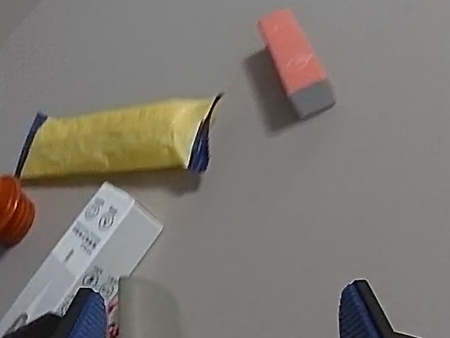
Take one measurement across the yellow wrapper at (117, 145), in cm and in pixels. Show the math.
Real size ≈ 3.6 cm
Edge pixels: (116, 108), (118, 172)
Size in the image = √((118 - 116)² + (172 - 108)²) = 64 px
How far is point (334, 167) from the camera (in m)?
0.220
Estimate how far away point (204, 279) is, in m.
0.218
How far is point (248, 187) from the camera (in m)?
0.235
